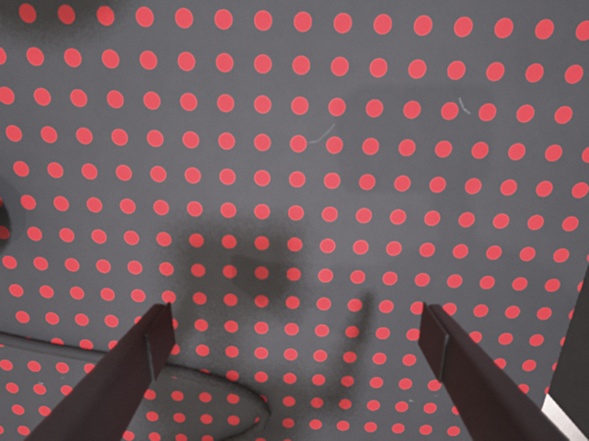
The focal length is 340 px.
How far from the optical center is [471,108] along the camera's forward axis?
0.455ft

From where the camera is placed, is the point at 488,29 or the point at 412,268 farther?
the point at 412,268

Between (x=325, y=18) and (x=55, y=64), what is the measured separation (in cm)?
11.0

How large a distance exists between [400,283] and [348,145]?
71 mm

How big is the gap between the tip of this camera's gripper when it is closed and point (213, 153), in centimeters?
8.1

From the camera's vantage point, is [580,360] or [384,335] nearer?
[384,335]

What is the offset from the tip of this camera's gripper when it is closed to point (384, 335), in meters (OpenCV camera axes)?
(0.045, 0.025, 0.062)

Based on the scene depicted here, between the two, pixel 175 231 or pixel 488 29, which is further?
pixel 175 231

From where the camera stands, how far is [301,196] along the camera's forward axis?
151 mm

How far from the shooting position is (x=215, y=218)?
0.156 metres

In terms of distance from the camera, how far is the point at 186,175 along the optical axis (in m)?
0.150

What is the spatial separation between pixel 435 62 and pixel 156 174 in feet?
0.411

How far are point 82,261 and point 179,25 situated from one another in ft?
0.383

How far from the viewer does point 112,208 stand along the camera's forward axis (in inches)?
6.12

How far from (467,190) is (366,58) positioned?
2.81 inches

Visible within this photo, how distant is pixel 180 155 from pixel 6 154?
0.254ft

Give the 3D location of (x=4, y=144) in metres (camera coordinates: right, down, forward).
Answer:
(-0.127, -0.033, 0.148)

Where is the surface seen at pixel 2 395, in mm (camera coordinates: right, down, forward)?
(-164, 98, 190)

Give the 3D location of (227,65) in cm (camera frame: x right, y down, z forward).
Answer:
(-2.7, -6.2, 13.6)

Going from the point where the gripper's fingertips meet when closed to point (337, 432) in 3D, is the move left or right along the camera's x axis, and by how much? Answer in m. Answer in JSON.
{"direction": "right", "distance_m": 0.024}

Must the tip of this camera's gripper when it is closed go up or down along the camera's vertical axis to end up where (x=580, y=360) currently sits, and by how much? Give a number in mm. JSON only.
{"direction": "down", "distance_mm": 143}

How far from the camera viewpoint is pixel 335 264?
0.161m

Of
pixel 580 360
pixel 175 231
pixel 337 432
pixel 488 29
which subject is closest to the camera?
pixel 488 29

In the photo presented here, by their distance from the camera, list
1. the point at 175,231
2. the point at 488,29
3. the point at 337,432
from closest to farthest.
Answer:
1. the point at 488,29
2. the point at 175,231
3. the point at 337,432

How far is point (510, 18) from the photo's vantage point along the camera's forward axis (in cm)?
12.9

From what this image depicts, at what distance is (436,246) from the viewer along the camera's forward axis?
6.18 inches

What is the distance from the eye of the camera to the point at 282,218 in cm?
15.5
